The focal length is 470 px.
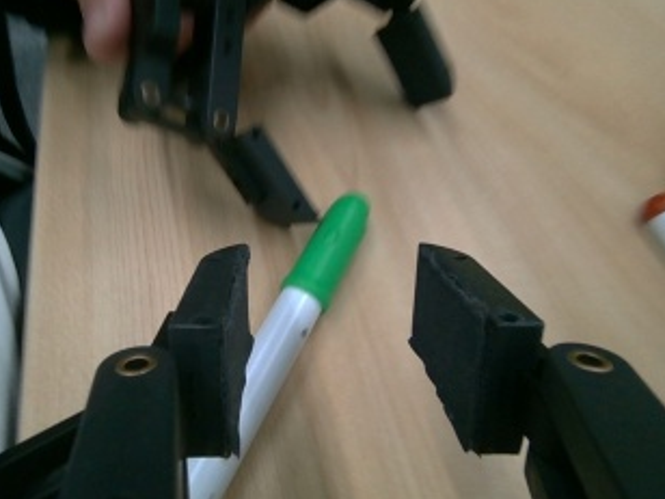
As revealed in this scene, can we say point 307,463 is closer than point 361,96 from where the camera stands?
Yes

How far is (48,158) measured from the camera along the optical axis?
186 millimetres

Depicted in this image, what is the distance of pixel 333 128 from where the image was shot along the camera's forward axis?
8.35 inches

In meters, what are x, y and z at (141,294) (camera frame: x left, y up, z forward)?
(0.066, -0.016, 0.158)

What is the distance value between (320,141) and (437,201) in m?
0.057

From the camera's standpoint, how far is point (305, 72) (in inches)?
9.15

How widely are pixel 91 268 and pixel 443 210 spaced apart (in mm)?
136

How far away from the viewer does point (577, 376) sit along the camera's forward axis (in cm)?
6.6

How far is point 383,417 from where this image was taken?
145 millimetres

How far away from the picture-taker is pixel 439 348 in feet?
0.294

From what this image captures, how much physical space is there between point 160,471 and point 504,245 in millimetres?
162

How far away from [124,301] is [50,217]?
50 millimetres

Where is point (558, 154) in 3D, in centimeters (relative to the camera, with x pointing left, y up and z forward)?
(-9.9, 4.2, 21.6)

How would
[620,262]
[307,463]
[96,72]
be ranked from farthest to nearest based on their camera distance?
1. [96,72]
2. [620,262]
3. [307,463]

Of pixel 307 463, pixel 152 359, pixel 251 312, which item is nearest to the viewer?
pixel 152 359

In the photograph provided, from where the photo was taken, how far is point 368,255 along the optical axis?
0.177 metres

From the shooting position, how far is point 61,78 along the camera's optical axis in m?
0.213

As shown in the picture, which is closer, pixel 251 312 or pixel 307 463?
pixel 307 463

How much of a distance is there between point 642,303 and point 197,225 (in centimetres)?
16.4

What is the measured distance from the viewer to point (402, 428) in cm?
14.3

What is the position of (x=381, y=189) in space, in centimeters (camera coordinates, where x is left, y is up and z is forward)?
(-1.9, 2.5, 19.5)

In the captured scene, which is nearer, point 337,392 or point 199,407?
point 199,407

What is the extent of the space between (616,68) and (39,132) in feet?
0.932
